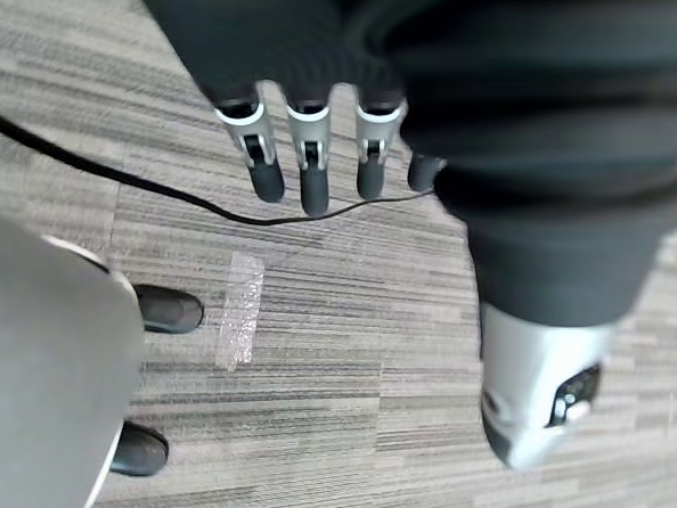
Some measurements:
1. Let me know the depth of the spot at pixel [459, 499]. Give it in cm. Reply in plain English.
Around 67.8 cm.
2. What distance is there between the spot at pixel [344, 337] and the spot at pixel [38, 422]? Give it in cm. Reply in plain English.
Somewhere around 48.5 cm.
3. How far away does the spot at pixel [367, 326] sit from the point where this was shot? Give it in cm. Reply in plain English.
Around 64.1 cm.
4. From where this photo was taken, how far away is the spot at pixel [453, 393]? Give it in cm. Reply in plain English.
Estimated at 69.0 cm.
